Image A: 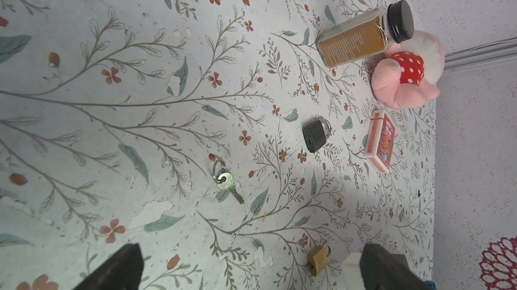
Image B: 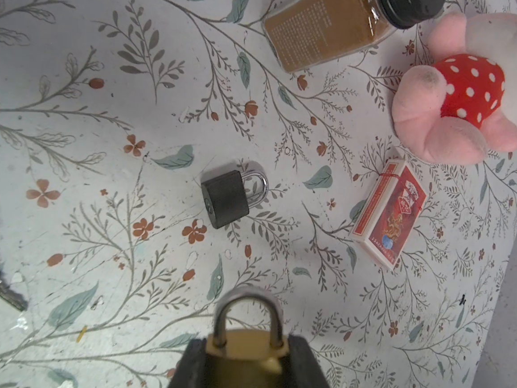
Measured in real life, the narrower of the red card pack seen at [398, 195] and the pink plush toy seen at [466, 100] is the red card pack.
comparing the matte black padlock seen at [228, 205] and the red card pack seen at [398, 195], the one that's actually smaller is the matte black padlock.
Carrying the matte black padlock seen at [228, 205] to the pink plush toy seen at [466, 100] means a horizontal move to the right in the frame.
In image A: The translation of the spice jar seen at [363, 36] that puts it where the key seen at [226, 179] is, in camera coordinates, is 6.3 inches left, 5.9 inches down and 2.4 inches back.
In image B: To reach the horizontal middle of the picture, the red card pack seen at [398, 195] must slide left.
